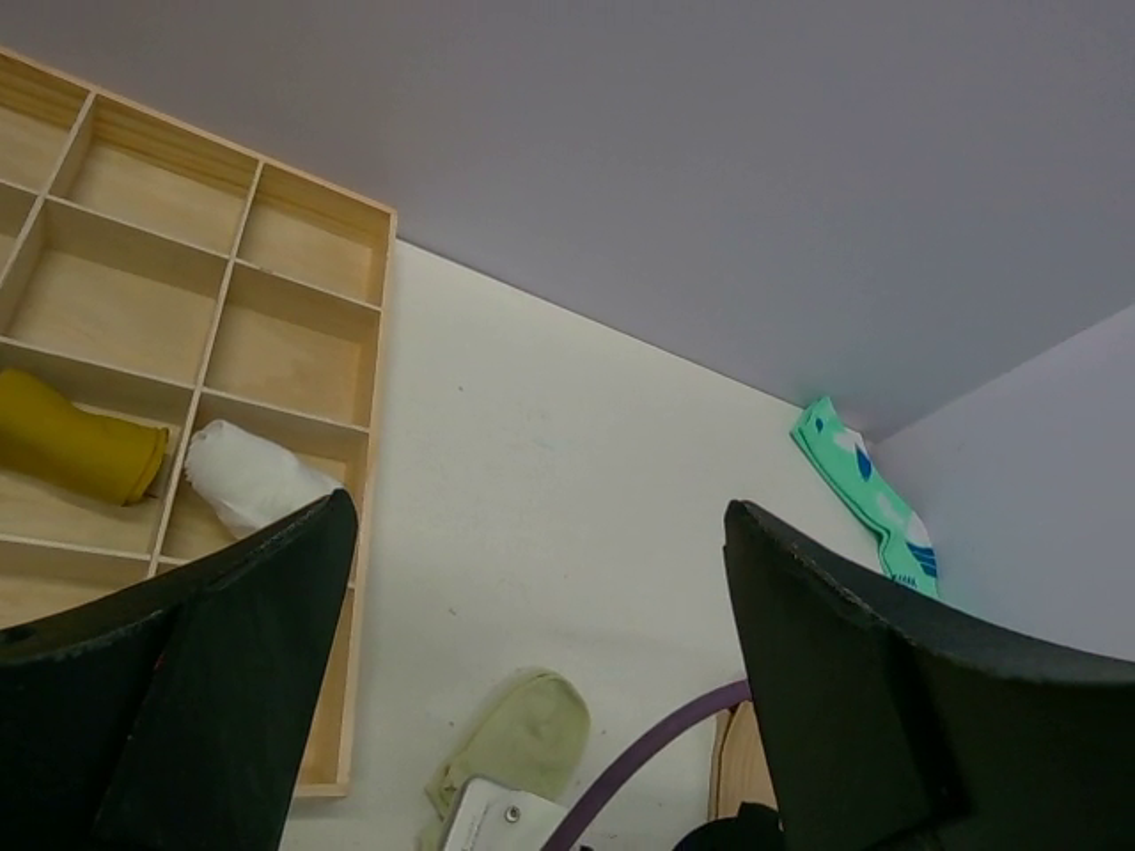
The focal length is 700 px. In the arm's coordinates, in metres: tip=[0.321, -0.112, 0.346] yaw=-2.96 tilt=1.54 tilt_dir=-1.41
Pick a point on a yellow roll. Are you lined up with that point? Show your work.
Yellow roll: pixel (100, 456)
Spot straight below the gripper: (208, 767)
Error right in the picture ≈ -0.106 m
Error up in the picture ≈ 0.134 m
Picture right, in the arm's axes = (cos(yaw), sin(yaw)) = (cos(-2.96), sin(-2.96)) = (-0.984, -0.181)
Picture up, in the arm's axes = (-sin(yaw), cos(yaw)) = (0.181, -0.984)
Move = error right × picture right + error up × picture up = -0.106 × (-0.984, -0.181) + 0.134 × (0.181, -0.984) = (0.129, -0.113) m
Target = tip + move = (0.321, -0.112) + (0.129, -0.113) = (0.450, -0.225) m
Length of the move = √(0.129² + (-0.113)²) = 0.171 m
Lined up (within 0.02 m)? 0.171 ≥ 0.02, so no
